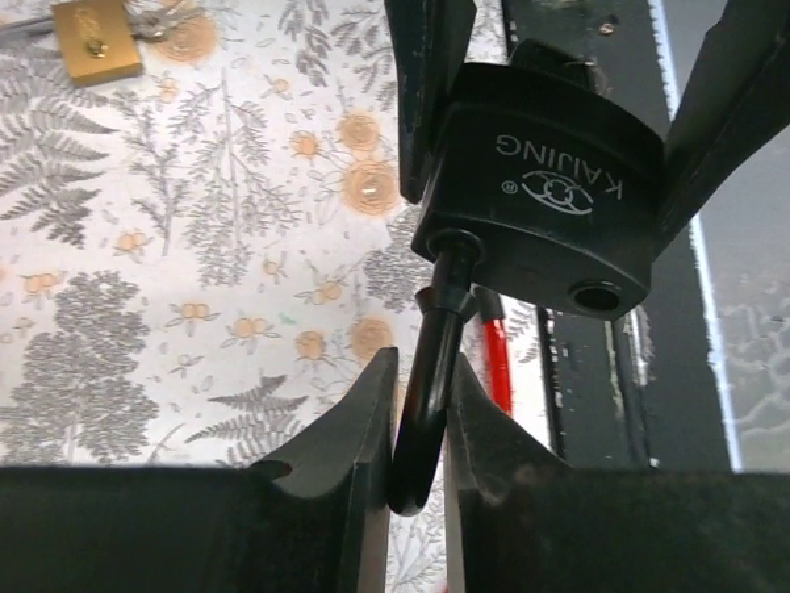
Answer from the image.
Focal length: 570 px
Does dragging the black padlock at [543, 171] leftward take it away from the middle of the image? no
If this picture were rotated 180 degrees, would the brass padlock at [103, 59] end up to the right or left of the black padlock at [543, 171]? right
